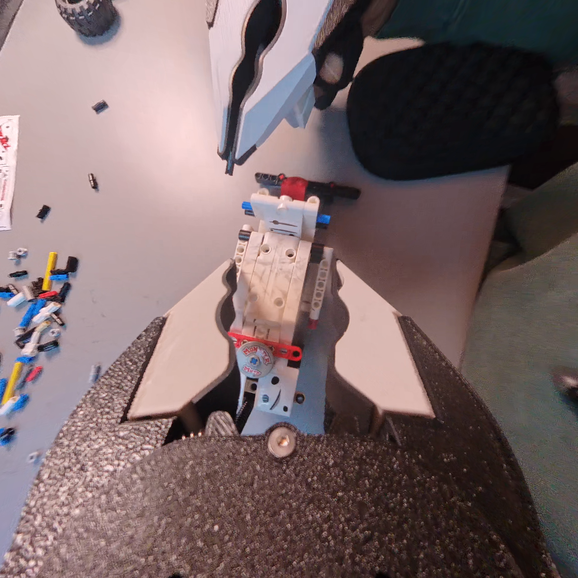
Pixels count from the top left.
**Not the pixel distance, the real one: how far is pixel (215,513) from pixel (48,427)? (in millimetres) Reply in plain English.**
The straight-line distance between pixel (215,513) and pixel (48,427) is 301 millimetres.

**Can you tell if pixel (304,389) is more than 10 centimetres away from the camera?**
yes

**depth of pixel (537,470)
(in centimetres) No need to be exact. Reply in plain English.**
The camera sees pixel (537,470) at a depth of 14 centimetres.

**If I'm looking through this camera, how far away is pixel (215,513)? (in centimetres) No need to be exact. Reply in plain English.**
The depth of pixel (215,513) is 4 centimetres.

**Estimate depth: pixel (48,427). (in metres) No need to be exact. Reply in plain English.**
Seen from the camera, pixel (48,427) lies at a depth of 0.23 metres.

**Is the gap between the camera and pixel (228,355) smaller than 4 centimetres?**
no

